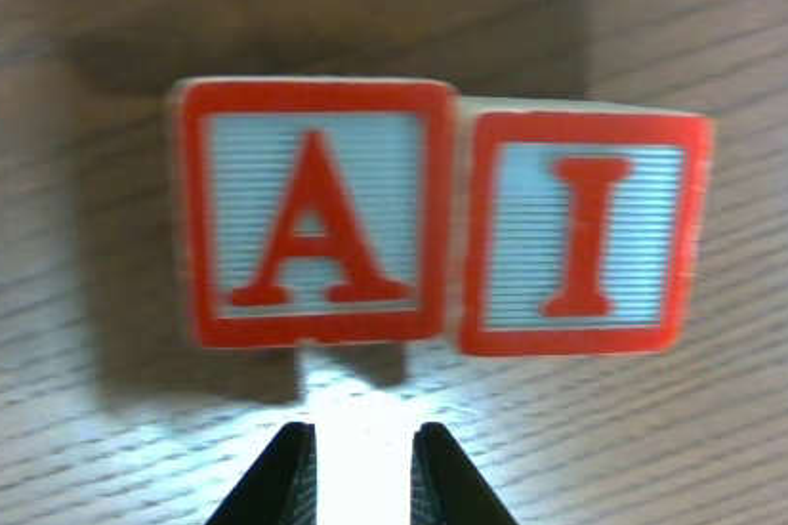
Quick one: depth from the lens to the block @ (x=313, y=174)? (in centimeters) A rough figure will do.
Looks like 7 centimeters.
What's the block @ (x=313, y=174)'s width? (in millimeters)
Approximately 29 millimeters.
